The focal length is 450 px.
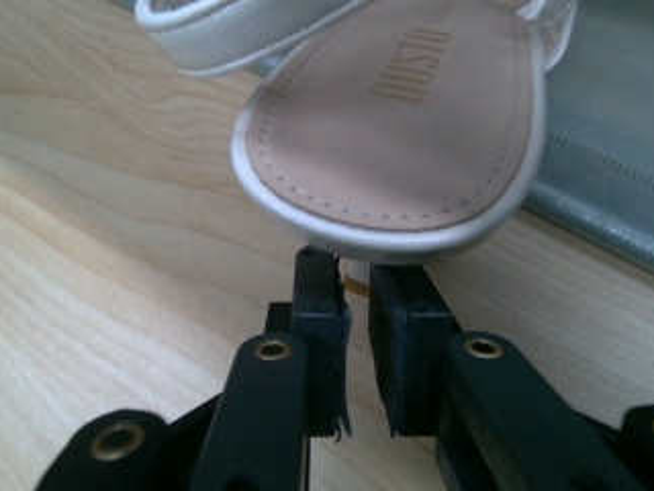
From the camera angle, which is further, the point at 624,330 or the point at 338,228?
the point at 624,330

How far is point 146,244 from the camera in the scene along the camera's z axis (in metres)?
0.154

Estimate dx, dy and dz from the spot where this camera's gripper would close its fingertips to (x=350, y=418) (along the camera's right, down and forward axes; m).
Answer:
(0.001, 0.043, 0.015)

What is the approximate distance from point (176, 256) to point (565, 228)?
0.415 ft

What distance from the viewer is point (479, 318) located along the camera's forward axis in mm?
133

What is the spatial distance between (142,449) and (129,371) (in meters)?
0.096

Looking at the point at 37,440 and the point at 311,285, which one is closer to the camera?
the point at 311,285

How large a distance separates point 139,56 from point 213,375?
0.451ft

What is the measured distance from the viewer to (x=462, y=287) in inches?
5.39

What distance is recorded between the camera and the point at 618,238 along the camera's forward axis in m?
0.132

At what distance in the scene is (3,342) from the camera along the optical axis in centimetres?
14.7

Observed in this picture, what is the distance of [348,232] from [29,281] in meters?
0.137

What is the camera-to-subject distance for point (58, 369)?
0.142m

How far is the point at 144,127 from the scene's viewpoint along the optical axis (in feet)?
0.564

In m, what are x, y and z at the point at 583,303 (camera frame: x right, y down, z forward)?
(0.075, 0.017, 0.131)

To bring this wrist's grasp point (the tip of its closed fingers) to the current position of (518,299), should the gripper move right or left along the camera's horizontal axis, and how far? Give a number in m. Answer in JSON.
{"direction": "right", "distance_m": 0.051}

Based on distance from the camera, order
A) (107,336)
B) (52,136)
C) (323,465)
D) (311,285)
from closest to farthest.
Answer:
(311,285), (323,465), (107,336), (52,136)

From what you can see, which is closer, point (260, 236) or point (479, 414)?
point (479, 414)

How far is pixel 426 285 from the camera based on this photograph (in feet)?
0.273

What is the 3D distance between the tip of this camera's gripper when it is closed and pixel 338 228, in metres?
0.042

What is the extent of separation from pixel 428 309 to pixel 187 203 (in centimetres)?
11.0

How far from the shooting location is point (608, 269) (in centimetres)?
13.4

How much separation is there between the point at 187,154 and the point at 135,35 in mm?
69

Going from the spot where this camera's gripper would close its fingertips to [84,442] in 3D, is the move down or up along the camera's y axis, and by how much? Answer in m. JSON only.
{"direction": "down", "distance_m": 0.018}

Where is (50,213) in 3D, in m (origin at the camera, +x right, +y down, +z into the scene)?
(-0.104, -0.012, 0.163)

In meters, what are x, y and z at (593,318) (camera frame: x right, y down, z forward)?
(0.077, 0.021, 0.130)

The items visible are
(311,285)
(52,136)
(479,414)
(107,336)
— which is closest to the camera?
(479,414)
